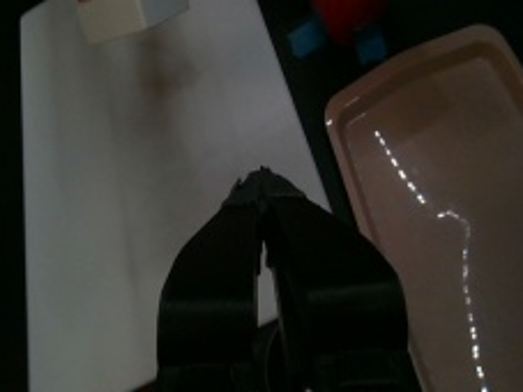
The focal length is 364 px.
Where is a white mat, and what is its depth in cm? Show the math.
Position in the image: (143, 197)
Edges: (23, 205), (294, 108)
Size in pixels = √((294 - 23)² + (205 - 108)²) = 288 px
Real size ≈ 26.7 cm
Depth = focal length · real size / size in pixels = 364 · 26.7 / 288 = 33.7 cm
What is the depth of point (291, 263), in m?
0.091
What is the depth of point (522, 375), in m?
0.208
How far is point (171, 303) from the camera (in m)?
0.073
